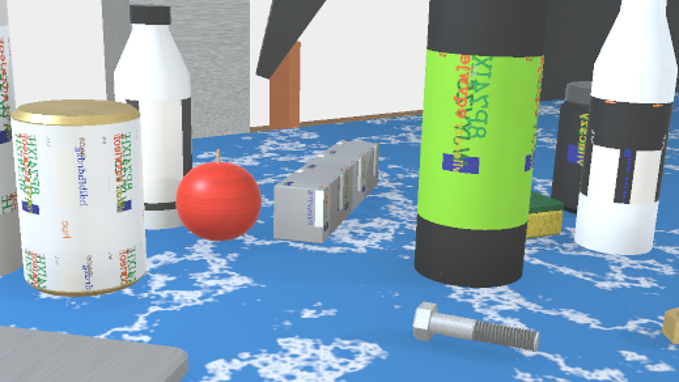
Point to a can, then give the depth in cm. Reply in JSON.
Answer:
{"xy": [80, 195], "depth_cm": 49.1}

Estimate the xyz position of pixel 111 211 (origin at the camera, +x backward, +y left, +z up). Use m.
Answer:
(-0.502, 0.135, -0.012)

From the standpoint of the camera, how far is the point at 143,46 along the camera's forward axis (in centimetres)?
62.4

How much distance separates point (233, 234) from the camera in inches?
23.98

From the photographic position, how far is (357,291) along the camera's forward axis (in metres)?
0.530

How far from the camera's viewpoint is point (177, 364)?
398mm

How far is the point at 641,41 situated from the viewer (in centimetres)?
58.7

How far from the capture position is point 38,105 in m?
0.516

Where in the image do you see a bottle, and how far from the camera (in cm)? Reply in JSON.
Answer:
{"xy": [161, 109], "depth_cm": 62.7}

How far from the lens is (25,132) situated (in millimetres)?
486

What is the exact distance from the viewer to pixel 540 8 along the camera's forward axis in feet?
1.674
